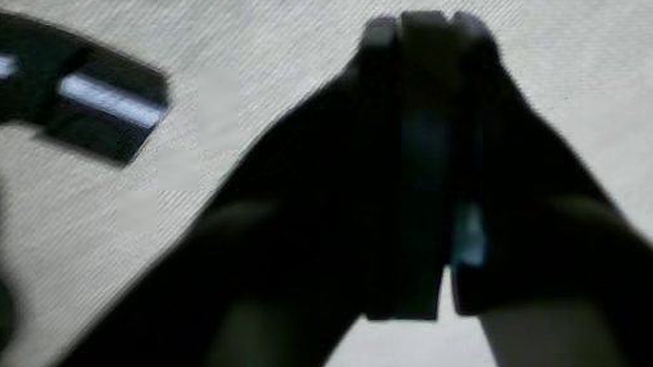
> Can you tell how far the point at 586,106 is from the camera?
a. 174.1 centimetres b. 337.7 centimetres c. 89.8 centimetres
c. 89.8 centimetres
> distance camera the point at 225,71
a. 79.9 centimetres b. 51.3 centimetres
a. 79.9 centimetres
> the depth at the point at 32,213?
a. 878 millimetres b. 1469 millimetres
a. 878 millimetres
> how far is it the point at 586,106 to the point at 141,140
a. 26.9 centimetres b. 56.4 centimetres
b. 56.4 centimetres
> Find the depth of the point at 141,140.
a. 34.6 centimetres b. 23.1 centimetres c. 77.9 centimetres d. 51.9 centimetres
c. 77.9 centimetres
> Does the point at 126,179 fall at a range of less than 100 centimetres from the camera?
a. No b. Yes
b. Yes
